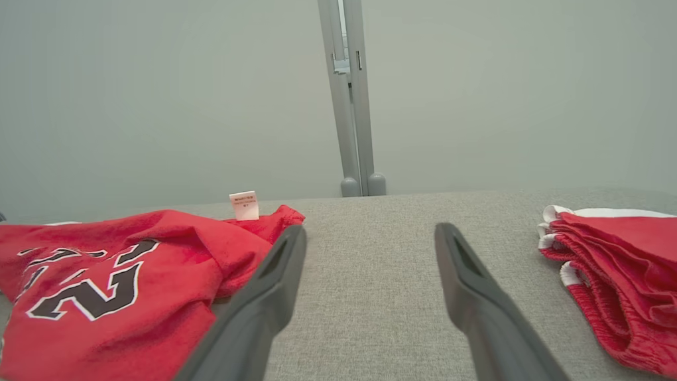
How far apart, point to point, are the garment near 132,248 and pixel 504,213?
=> A straight line from the garment near 132,248 to pixel 504,213 would be 345 mm long.
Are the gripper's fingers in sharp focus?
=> No, they look a bit blurry.
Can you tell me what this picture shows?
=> Two dark gripper fingers reach over a grey surface, with a red garment bearing black and white lettering on the left, a folded red and white fabric item on the right, and a pale wall or panel behind.
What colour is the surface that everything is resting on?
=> The surface is grey.
